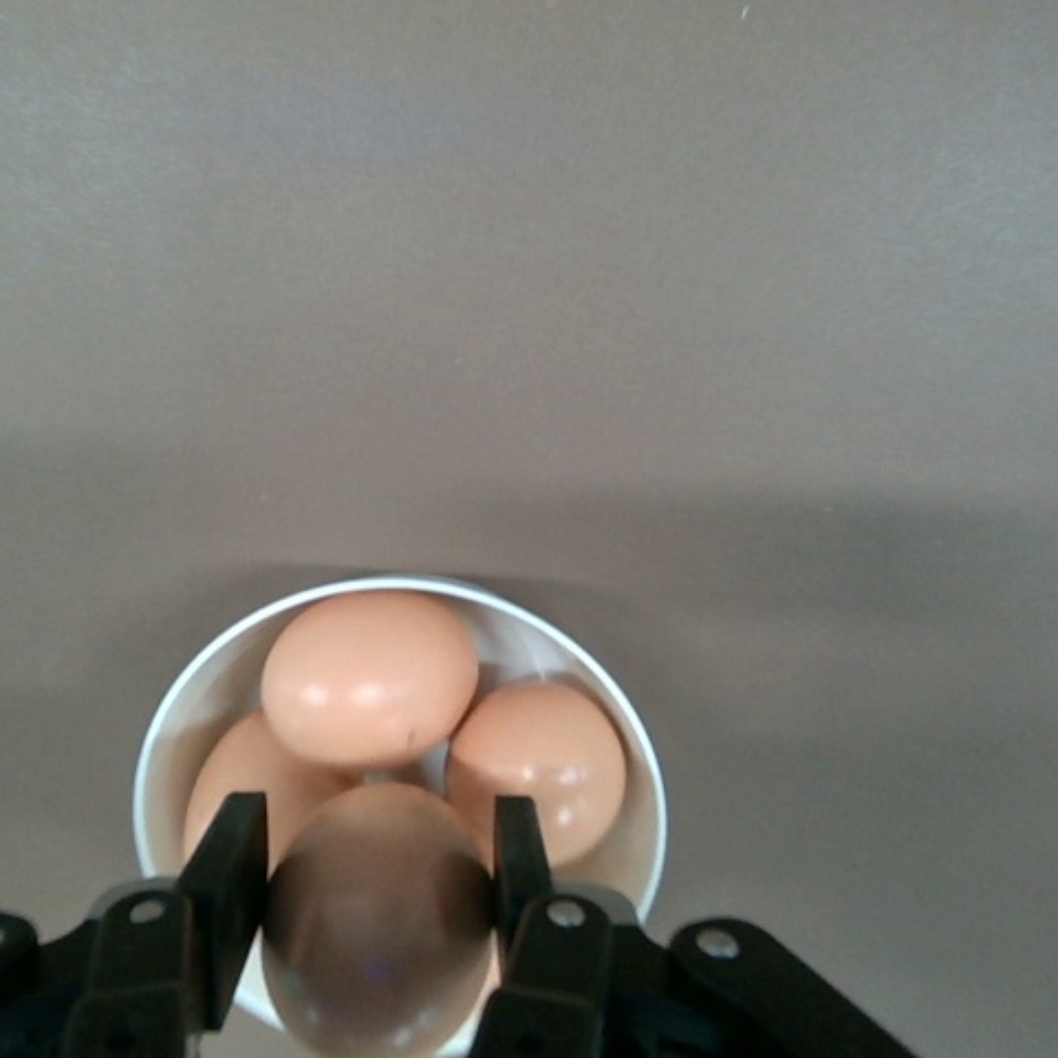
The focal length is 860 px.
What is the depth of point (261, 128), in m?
0.203
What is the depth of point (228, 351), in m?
0.215
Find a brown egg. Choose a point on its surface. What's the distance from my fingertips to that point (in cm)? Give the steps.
Where the fingertips would meet: pixel (383, 843), depth ≈ 16.4 cm
Brown egg: pixel (373, 671), depth ≈ 18.2 cm
Ahead = object depth - fingertip depth = 18.2 - 16.4 = 1.8 cm
Right of the fingertips ≈ -0.3 cm
Down from the fingertips ≈ -3.0 cm
Straight-line distance = sqrt(ahead^2 + right^2 + down^2) = sqrt(1.8^2 + (-0.3)^2 + (-3.0)^2) = 3.5 cm
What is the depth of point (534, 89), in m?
0.200
